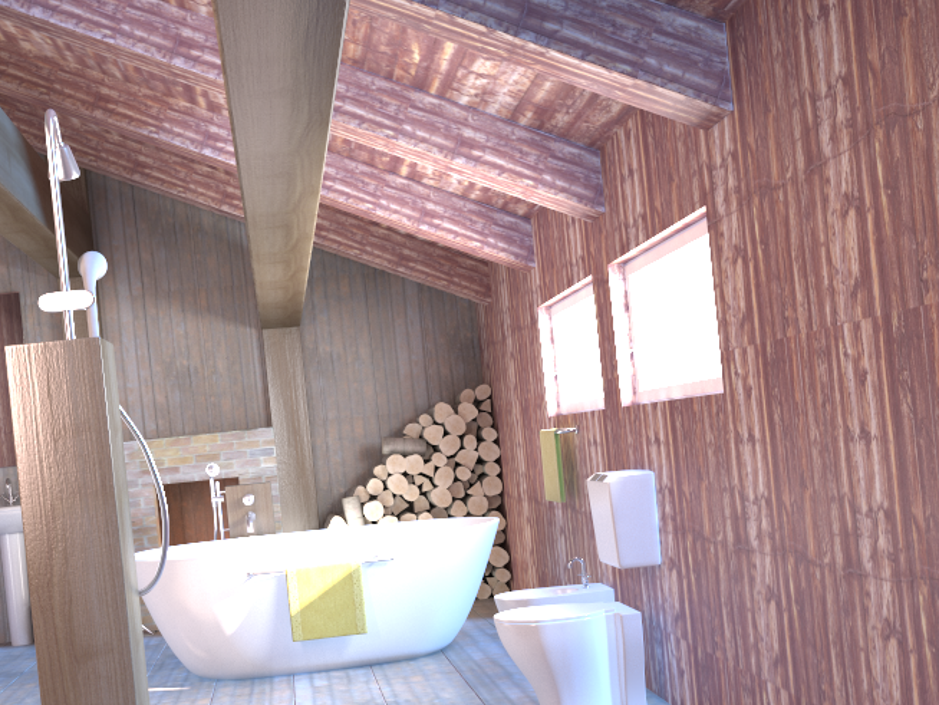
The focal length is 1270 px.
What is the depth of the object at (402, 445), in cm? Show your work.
Endpoints: (381, 447), (429, 447)
Real size ≈ 32.0 cm
Apparent size = 429 - 381 = 48 px
Depth = focal length × real size / apparent size = 1270 × 32.0 / 48 = 846.7 cm
